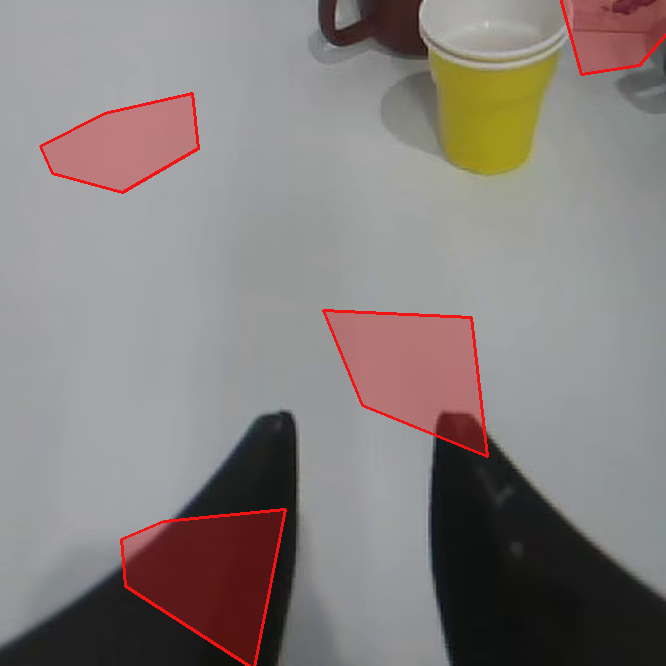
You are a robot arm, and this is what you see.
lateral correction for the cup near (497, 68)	right
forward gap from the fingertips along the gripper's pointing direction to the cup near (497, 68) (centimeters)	25.8
